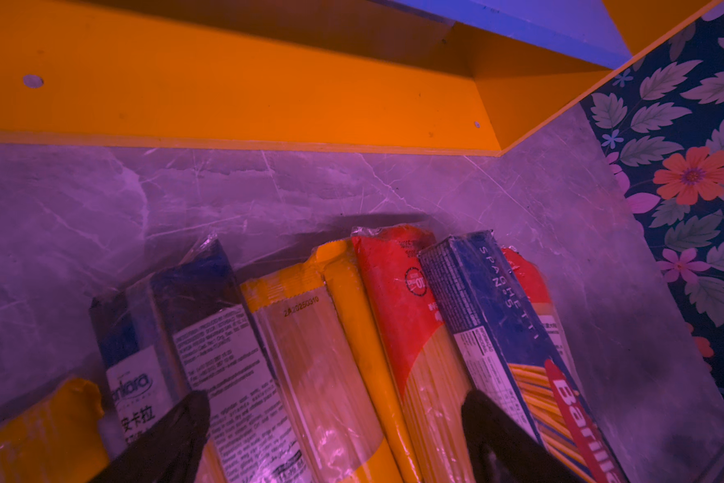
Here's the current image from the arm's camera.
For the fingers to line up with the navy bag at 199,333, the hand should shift 7.4 centimeters to the left.
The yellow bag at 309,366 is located 8.9 centimeters from the end effector's fingertips.
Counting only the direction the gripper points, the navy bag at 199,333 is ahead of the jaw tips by 5.4 centimeters.
